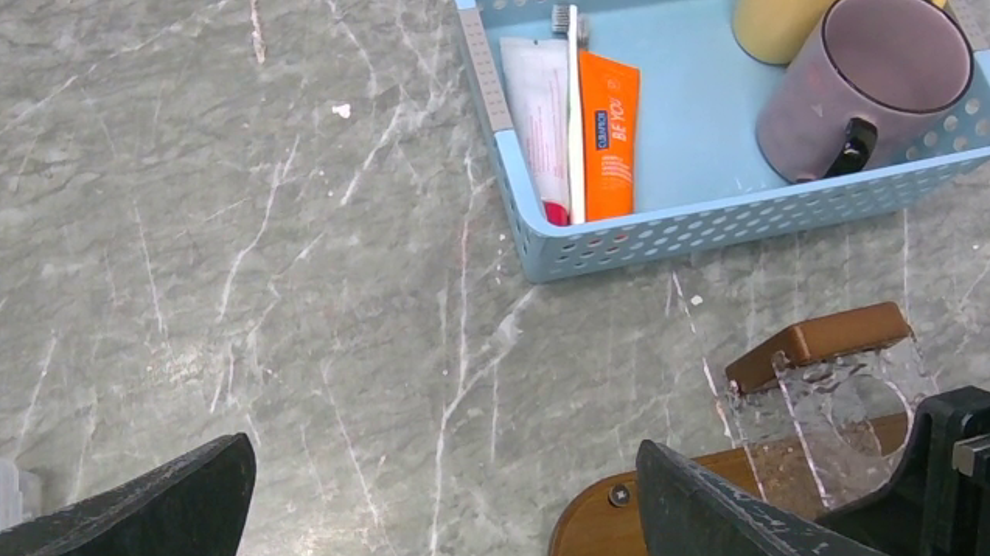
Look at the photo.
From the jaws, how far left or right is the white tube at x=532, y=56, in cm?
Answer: Right: 4.5 cm
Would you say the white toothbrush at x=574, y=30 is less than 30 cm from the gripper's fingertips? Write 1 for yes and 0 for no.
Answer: 0
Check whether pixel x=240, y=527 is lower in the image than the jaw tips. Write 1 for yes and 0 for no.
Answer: 1
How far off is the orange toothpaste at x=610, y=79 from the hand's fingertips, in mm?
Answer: About 378 mm
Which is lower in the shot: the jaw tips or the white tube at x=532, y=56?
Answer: The jaw tips
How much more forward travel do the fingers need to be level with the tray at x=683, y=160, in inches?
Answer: About 12.3 in
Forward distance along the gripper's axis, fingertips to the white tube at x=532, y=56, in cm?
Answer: About 36.8 cm
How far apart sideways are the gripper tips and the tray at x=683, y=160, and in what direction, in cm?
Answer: Right: 14.5 cm
